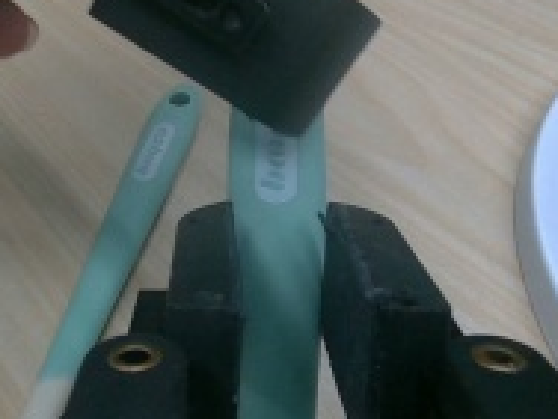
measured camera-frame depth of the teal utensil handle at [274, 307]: 0.089 metres
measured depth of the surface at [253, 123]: 0.093 metres
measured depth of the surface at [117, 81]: 0.220 metres
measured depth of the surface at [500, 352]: 0.071 metres
